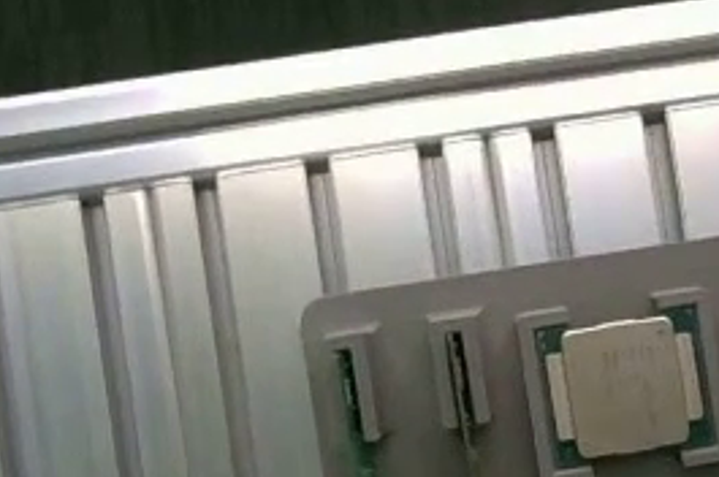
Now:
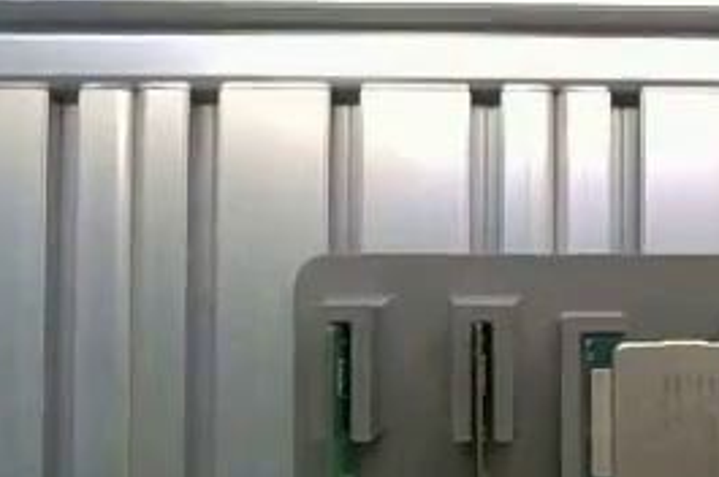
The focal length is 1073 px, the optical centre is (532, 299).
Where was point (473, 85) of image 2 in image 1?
[419, 142]
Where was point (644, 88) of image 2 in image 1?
[556, 123]
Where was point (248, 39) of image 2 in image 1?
[232, 133]
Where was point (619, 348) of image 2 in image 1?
[565, 336]
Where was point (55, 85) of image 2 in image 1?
[83, 194]
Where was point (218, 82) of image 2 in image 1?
[214, 172]
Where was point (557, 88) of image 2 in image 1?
[486, 134]
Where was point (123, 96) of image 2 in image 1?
[139, 194]
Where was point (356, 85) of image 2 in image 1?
[325, 157]
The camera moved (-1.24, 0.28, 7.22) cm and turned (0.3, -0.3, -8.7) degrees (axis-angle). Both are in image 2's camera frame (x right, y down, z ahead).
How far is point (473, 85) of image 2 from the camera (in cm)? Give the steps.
In image 1: (419, 142)
Lens distortion: small
Corrected for the turn = (419, 142) rotated by (-0.3, 0.3, 8.7) degrees = (449, 133)
Parallax in y = 133 - 85 = 48 px
Pixels from centre = 133 - 299 = -166 px
Depth = (focal length * move down - pixels from centre * move ahead) / parallax = (1073 * 0.28 - (-166) * 7.22) / 48 = (300.44 - (-1198.52)) / 48 = 1498.96 / 48 = 31.2 cm
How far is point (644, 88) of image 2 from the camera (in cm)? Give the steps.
In image 1: (556, 123)
Lens distortion: small
Corrected for the turn = (556, 123) rotated by (-0.3, 0.3, 8.7) degrees = (587, 135)
Parallax in x = 587 - 644 = -57 px
Pixels from centre = 587 - 532 = 55 px
Depth = (focal length * move right - pixels from centre * move ahead) / parallax = (1073 * (-1.24) - 55 * 7.22) / (-57) = (-1330.52 - 397.1) / (-57) = -1727.62 / (-57) = 30.3 cm
